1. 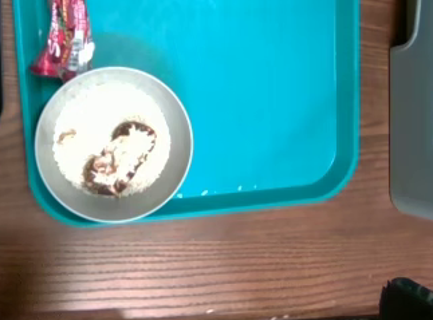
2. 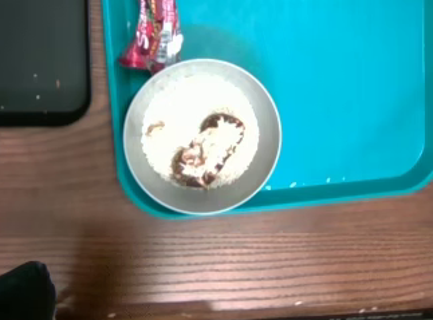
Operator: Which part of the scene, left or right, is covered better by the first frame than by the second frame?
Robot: right
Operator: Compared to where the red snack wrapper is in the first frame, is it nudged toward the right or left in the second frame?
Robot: right
